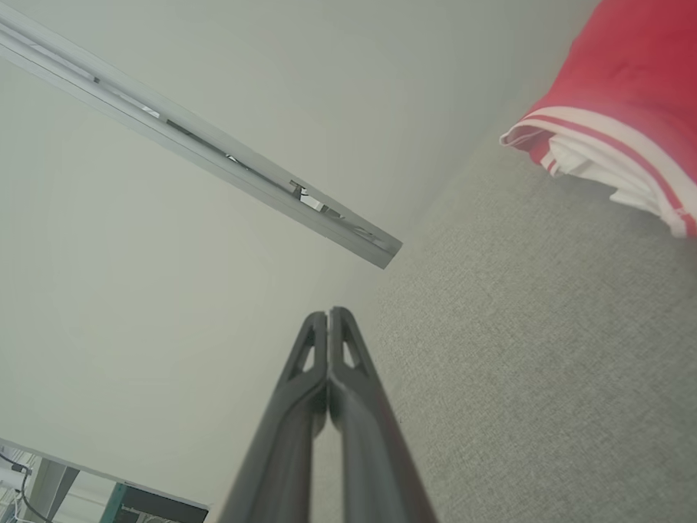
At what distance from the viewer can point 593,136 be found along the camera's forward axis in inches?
8.29

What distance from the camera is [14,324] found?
77.7 cm

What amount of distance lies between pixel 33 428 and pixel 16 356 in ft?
0.74

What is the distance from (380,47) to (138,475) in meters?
1.17

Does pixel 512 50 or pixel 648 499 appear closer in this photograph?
pixel 648 499

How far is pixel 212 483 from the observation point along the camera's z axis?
3.305 ft

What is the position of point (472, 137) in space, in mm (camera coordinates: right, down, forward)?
(220, -221, 684)

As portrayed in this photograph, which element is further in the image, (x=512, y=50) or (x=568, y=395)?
(x=512, y=50)

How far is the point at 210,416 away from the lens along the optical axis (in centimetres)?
91.1

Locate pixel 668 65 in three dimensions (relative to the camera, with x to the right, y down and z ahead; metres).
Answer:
(0.150, -0.092, 0.179)

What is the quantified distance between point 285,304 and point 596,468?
680 mm

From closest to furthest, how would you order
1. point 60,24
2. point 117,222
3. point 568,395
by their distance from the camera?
point 568,395
point 60,24
point 117,222

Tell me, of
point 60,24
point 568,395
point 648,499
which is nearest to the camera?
point 648,499

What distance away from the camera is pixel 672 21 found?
0.18 m

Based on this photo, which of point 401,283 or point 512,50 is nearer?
point 401,283

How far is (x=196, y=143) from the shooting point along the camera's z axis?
664 millimetres

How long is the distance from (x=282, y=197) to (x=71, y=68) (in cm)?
41.5

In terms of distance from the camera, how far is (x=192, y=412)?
904 millimetres

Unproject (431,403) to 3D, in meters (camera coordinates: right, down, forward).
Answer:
(0.056, 0.096, 0.263)

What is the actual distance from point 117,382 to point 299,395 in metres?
0.97

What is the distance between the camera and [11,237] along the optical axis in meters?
0.70

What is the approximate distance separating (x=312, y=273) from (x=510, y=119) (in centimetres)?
48.3

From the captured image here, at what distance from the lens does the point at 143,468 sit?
971 mm
